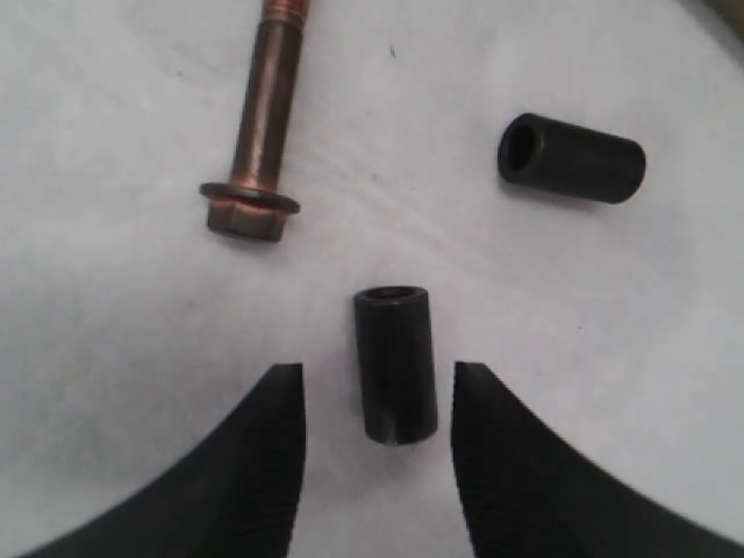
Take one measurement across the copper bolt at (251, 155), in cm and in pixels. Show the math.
Physical span ≈ 4.7 cm
Edges: (248, 237), (258, 27)
Span in the image = √((258 − 248)² + (237 − 27)²) = 210 px
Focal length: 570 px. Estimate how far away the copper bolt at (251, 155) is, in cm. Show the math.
Distance = focal length × physical span ÷ span in the image = 570 × 4.7 ÷ 210 = 12.8 cm
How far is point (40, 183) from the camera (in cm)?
12.3
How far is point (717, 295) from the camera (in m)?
0.203
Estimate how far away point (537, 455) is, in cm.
8.1
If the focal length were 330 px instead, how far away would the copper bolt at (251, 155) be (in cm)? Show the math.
Distance = focal length × physical span ÷ span in the image = 330 × 4.7 ÷ 210 = 7.4 cm
